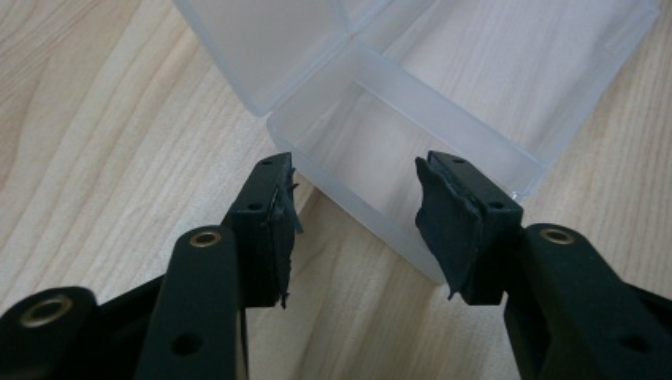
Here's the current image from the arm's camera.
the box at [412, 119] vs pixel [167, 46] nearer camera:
box at [412, 119]
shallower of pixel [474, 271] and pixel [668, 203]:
pixel [474, 271]
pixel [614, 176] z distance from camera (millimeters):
116
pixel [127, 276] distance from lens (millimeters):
107
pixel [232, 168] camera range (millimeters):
118
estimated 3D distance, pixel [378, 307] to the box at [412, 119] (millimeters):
61
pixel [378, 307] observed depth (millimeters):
103
